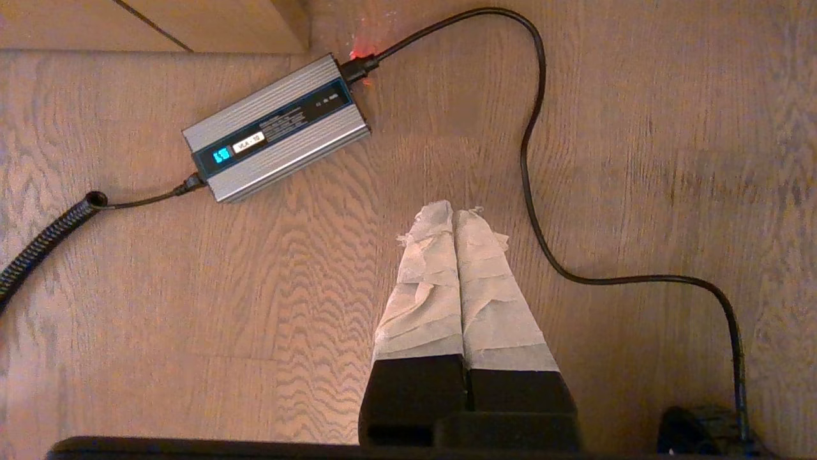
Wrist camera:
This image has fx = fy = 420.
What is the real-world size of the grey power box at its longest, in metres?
0.218

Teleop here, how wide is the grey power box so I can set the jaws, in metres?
0.109

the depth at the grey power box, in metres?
0.532

